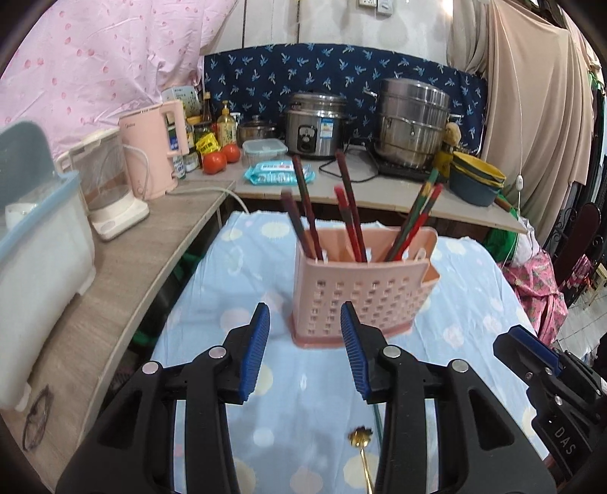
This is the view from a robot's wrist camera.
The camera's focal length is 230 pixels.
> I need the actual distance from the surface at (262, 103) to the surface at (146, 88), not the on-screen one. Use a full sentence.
A straight line from the surface at (262, 103) to the surface at (146, 88) would be 22.8 inches long.
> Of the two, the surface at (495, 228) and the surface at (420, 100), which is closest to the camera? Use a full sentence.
Looking at the surface at (495, 228) and the surface at (420, 100), what sits nearer the lens is the surface at (420, 100).
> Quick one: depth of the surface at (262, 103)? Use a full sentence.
The surface at (262, 103) is at a depth of 38.7 inches.
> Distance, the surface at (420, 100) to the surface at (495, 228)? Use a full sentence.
The surface at (495, 228) lies at a distance from the surface at (420, 100) of about 24.1 inches.
